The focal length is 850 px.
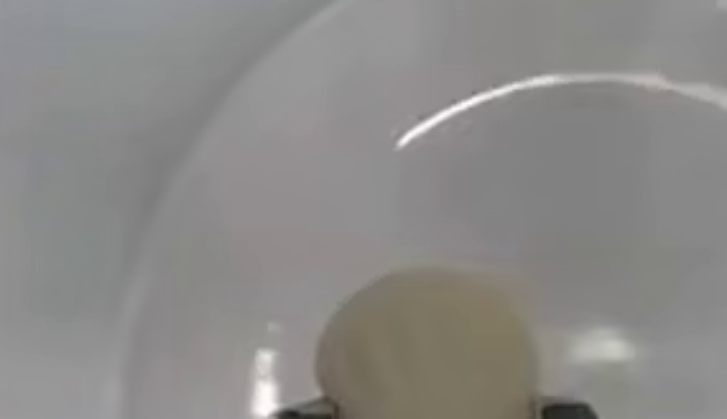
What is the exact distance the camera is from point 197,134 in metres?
0.285

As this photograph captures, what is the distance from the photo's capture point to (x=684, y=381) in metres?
0.268

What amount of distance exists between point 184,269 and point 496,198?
0.334 ft

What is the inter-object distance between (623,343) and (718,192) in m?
0.057

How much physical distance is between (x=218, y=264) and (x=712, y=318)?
160 mm

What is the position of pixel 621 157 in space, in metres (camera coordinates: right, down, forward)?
(0.082, -0.017, 0.266)

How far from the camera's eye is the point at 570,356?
0.892 feet

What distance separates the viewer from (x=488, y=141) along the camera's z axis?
269mm

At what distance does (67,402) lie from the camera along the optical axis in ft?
0.967

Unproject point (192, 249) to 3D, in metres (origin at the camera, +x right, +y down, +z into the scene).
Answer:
(-0.054, 0.013, 0.272)

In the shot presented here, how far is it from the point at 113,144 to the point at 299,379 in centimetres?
10.0

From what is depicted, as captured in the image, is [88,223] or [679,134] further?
[88,223]

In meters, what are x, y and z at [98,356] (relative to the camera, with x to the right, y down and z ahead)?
(-0.091, 0.050, 0.293)

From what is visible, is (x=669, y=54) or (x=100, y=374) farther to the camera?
(x=100, y=374)

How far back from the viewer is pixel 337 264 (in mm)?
276

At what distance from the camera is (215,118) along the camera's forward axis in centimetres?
28.0

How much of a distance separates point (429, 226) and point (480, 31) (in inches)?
2.49

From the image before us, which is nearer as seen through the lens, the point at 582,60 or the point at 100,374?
the point at 582,60

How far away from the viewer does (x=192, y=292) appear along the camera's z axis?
0.273 m

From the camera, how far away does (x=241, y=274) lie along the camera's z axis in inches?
10.80

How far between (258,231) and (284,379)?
0.050 meters
